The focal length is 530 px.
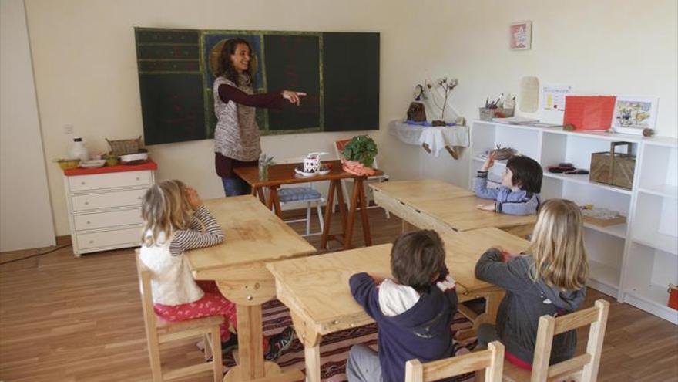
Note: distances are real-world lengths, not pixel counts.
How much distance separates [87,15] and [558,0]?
3.99m

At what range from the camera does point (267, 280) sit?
2.29 metres

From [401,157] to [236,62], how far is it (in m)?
2.76

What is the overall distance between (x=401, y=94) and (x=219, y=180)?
226 centimetres

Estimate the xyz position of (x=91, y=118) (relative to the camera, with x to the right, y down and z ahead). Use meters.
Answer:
(-2.26, -0.66, 4.82)

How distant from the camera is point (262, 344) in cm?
252

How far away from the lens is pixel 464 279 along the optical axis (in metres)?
2.03

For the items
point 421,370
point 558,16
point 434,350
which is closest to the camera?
point 421,370

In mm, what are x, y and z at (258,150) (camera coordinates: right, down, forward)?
(-640, -325, 4199)

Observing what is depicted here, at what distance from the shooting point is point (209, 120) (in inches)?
205

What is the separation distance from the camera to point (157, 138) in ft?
16.3

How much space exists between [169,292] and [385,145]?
13.2 ft

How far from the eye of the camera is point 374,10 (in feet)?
18.9

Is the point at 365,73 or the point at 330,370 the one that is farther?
the point at 365,73

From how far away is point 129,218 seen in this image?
466 centimetres

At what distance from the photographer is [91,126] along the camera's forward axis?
4828mm

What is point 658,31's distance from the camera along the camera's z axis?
350 centimetres

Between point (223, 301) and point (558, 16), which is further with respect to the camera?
point (558, 16)

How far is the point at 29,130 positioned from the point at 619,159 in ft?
15.5

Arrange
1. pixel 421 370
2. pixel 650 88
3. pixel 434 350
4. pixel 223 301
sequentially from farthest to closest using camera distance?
pixel 650 88
pixel 223 301
pixel 434 350
pixel 421 370

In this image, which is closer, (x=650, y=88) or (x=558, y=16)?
(x=650, y=88)

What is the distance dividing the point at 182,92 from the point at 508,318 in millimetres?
3913

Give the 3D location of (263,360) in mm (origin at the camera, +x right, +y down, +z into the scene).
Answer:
(-366, 817, 2545)
